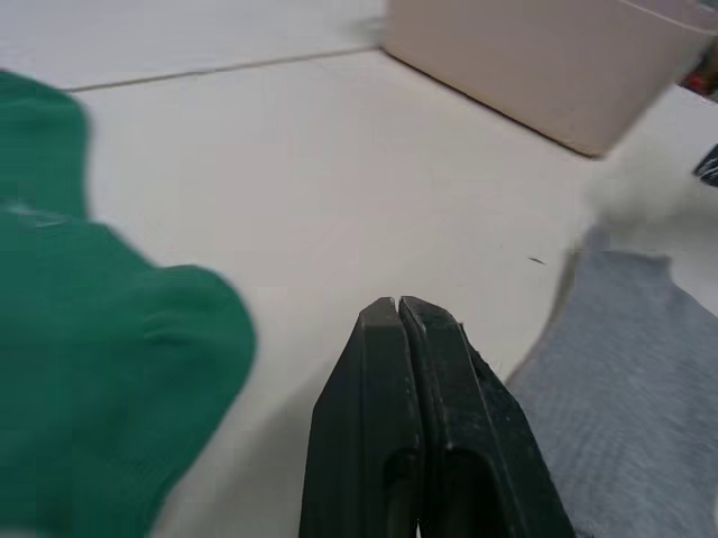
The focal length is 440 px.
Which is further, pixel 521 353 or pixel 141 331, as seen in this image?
pixel 521 353

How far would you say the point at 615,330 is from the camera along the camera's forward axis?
0.20 m

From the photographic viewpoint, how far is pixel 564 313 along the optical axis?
0.653ft

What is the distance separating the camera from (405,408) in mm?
61

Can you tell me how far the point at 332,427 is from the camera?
0.206ft

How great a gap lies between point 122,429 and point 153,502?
0.76 inches

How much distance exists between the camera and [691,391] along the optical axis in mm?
182

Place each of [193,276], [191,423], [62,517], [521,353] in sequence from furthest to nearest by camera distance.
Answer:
[521,353] > [193,276] > [191,423] > [62,517]

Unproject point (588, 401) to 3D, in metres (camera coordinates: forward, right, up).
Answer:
(0.162, 0.084, -0.050)

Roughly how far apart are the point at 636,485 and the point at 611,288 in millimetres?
106

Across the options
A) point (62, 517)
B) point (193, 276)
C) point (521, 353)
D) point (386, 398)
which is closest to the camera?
point (386, 398)

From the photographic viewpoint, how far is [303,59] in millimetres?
324

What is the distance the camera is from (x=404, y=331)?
0.08m

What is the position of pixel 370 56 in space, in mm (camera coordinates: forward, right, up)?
(359, 9, 172)

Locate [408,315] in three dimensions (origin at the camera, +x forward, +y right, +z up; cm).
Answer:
(8.2, 0.9, -0.9)

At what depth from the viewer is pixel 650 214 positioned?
29.0 cm

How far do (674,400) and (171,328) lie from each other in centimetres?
19.2

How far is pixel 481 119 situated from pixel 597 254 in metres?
0.15

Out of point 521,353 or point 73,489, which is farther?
point 521,353

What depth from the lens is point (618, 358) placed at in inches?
7.29

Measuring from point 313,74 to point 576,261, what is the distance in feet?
0.70

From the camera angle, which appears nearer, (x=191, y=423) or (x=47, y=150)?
(x=191, y=423)
